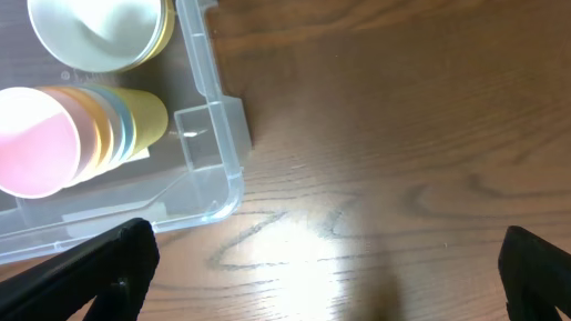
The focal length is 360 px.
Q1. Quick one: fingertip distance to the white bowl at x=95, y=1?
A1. ~385 mm

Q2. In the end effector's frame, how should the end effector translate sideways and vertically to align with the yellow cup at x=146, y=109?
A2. 170 mm left / 62 mm down

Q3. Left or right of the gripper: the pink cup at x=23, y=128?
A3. left

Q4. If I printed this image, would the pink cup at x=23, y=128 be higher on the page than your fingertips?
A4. yes

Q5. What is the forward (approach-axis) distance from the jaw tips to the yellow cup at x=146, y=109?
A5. ~244 mm

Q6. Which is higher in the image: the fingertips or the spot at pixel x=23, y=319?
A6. the fingertips

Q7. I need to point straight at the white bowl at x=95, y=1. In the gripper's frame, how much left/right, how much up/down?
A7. 232 mm left / 31 mm up

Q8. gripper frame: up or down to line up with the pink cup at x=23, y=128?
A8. down

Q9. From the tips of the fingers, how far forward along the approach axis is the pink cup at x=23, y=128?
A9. ~146 mm

